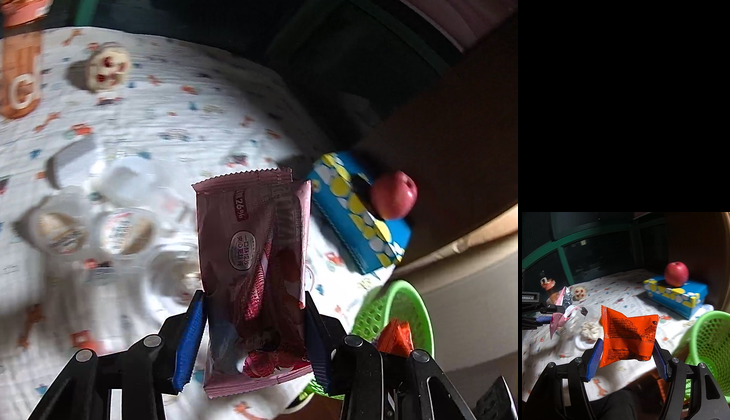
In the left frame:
Along the camera's viewing axis, the pink wrapper at pixel x=251, y=252 is 10.9 cm out.
Of the two, the table at pixel x=173, y=147 and the surface at x=90, y=286, the farther is the table at pixel x=173, y=147.
From the lens, the surface at x=331, y=91 is about 65.4 cm away.
The surface at x=220, y=270 lies at roughly 11.1 cm from the camera.
The segment joining the pink wrapper at pixel x=251, y=252 and the table at pixel x=173, y=147 has a length of 28.2 cm.
The camera depth at the surface at x=386, y=224 is 38.2 cm.
